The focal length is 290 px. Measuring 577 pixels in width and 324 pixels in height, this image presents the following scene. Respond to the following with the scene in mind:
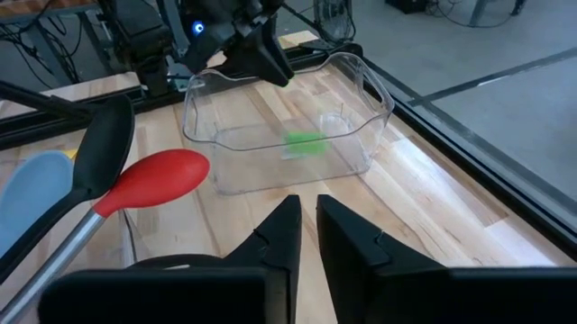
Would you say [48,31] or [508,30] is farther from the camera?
[508,30]

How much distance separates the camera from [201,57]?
275 mm

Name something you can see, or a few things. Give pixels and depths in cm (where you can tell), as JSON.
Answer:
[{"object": "green chunk", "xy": [306, 142], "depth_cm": 35.0}, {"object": "clear bin", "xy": [379, 99]}]

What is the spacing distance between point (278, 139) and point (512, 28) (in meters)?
3.337

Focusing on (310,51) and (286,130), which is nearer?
(286,130)

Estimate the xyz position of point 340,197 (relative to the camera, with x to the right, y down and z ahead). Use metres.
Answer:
(0.070, 0.049, 0.386)

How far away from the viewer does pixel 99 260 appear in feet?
1.110

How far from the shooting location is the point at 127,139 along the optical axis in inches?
10.22

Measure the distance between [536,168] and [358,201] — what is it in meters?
1.687

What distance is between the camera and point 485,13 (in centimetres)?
296.3

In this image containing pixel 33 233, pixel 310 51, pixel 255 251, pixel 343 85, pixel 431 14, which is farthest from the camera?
pixel 431 14

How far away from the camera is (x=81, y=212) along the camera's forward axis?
0.387 m

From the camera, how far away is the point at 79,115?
0.505 m

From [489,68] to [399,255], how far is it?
2.774 meters

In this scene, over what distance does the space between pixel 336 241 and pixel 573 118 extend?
2.468 meters

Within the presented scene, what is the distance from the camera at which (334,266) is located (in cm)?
8.8

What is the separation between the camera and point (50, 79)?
53.15 inches

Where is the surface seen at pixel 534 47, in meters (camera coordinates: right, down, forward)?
(2.084, -0.955, 2.446)
